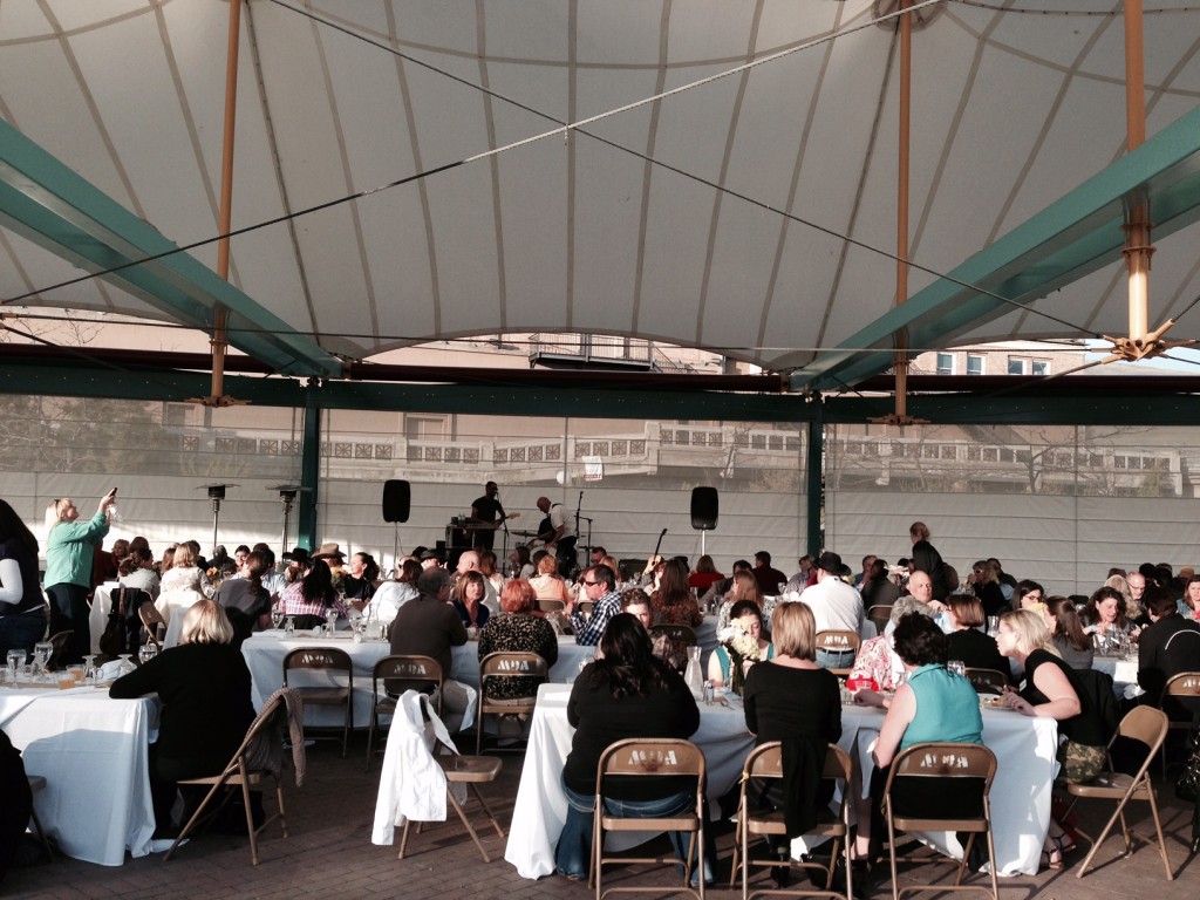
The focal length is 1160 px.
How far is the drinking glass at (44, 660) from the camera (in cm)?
548.8
